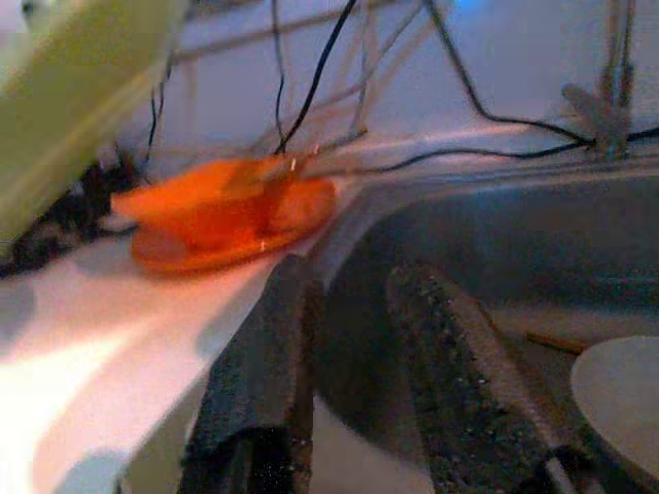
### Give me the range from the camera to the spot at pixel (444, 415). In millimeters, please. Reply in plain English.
In this image, the depth of the spot at pixel (444, 415) is roughly 66 millimeters.

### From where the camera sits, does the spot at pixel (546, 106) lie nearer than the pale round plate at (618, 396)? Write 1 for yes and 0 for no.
0

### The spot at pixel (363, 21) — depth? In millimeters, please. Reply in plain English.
From where the picture was taken, the spot at pixel (363, 21) is about 475 millimeters away.

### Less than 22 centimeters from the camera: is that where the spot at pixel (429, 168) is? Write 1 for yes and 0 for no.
0

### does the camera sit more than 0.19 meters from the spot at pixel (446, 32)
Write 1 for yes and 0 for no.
1

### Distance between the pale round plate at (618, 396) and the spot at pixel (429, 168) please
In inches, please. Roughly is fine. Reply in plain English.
Going straight from the pale round plate at (618, 396) to the spot at pixel (429, 168) covers 12 inches.

